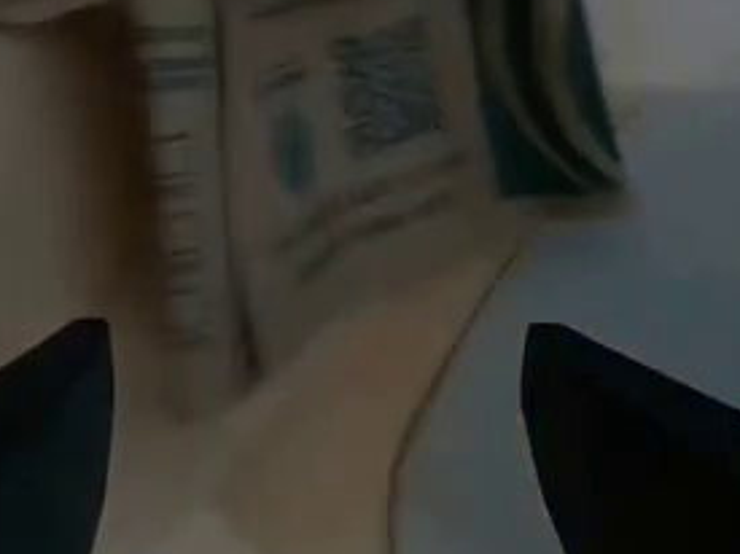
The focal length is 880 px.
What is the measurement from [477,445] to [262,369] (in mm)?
50

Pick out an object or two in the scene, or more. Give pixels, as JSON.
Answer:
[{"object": "folded brown wrapper", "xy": [364, 125]}]

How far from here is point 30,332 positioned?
184 millimetres

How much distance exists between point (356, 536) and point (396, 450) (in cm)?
2.1

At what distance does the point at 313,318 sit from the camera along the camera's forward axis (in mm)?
204

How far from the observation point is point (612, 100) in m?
0.249

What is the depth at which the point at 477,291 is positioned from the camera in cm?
21.7

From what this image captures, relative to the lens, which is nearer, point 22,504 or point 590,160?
point 22,504

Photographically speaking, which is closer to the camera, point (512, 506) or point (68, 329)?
point (68, 329)

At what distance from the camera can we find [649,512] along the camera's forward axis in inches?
3.27

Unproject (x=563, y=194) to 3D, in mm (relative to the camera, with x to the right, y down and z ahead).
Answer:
(48, -21, 231)

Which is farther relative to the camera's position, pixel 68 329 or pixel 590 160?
pixel 590 160

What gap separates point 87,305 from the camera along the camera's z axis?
191 millimetres

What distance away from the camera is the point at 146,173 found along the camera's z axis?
0.678ft

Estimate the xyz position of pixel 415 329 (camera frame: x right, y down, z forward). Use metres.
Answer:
(0.010, 0.012, 0.209)

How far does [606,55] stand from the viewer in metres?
0.256

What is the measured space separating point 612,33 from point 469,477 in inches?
5.41
